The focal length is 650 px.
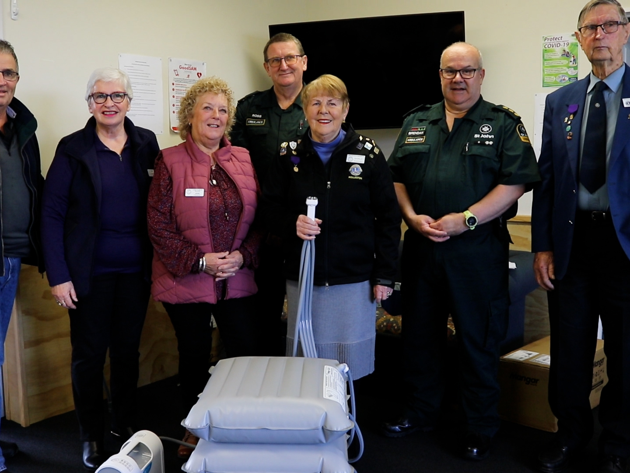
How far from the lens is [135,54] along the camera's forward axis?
3.57m

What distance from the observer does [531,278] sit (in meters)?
3.48

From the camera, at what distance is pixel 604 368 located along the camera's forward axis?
10.9ft

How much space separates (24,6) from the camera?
9.89 ft

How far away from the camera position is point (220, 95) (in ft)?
8.59

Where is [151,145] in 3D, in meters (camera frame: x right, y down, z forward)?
(-0.71, -0.39, 2.78)

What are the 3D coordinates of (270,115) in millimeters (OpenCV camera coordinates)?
(-220, -596, 3195)

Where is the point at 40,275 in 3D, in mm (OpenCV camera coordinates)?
(-1379, 194, 3230)

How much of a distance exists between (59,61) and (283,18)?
1913 mm

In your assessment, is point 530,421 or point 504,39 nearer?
point 530,421

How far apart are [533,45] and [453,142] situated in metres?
1.63

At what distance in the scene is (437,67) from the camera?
407 centimetres

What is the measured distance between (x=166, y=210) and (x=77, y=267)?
414mm

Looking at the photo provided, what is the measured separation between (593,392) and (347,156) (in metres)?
1.86

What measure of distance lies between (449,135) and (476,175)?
8.3 inches

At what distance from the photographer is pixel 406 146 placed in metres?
2.85

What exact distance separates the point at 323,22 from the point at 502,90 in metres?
1.23

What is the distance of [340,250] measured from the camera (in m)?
2.47

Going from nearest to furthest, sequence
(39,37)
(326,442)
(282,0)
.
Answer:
(326,442), (39,37), (282,0)

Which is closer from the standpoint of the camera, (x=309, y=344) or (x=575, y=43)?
(x=309, y=344)

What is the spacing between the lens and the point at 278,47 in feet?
10.3

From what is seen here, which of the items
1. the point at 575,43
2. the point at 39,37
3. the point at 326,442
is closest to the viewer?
the point at 326,442

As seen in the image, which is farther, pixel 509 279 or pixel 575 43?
pixel 575 43
